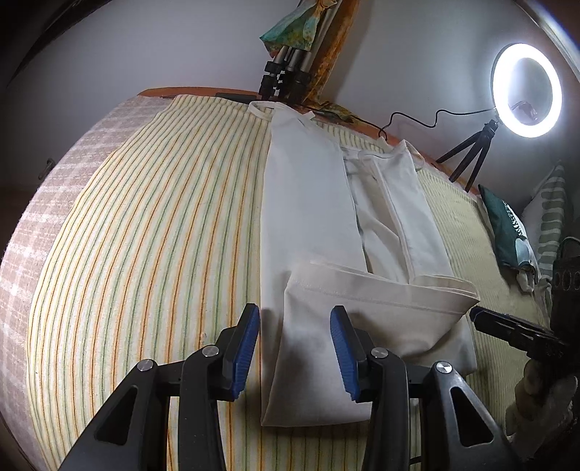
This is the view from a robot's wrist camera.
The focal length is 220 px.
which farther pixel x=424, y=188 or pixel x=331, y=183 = Pixel x=424, y=188.
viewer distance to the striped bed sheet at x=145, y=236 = 5.5 inches.
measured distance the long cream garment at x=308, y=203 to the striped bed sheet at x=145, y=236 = 5.3 inches.
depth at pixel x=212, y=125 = 9.2 inches.
